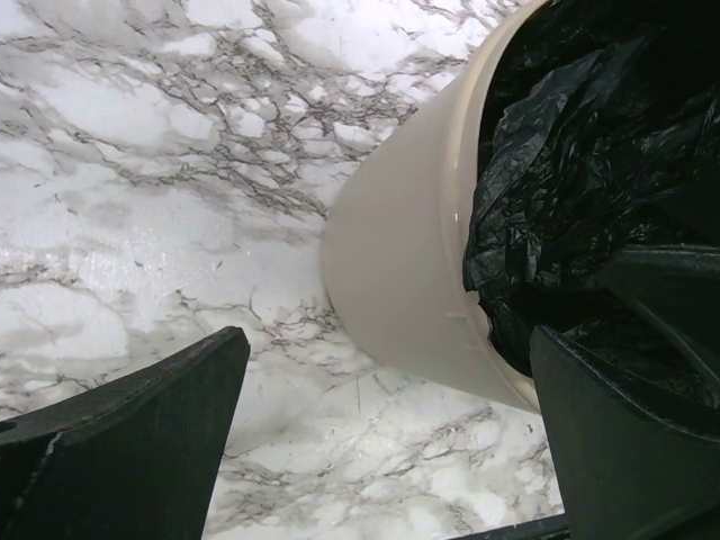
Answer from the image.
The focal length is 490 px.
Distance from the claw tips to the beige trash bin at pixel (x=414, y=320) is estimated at 12 cm.
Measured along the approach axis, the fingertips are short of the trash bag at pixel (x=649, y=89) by 10 cm.
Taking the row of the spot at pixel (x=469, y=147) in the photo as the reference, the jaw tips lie below it.
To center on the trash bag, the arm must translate right.
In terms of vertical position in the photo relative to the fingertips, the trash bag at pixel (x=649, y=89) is further up.
